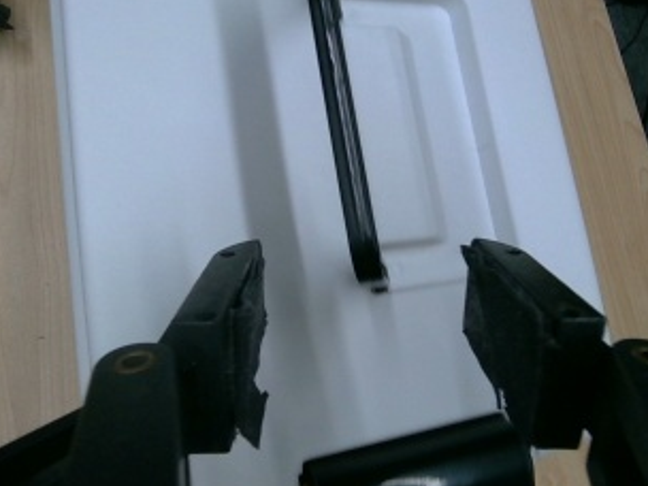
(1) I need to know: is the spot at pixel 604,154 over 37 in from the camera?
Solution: No
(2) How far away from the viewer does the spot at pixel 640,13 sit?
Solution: Approximately 1351 mm
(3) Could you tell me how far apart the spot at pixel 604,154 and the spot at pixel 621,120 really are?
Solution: Approximately 40 mm
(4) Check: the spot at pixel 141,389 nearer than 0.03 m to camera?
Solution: No
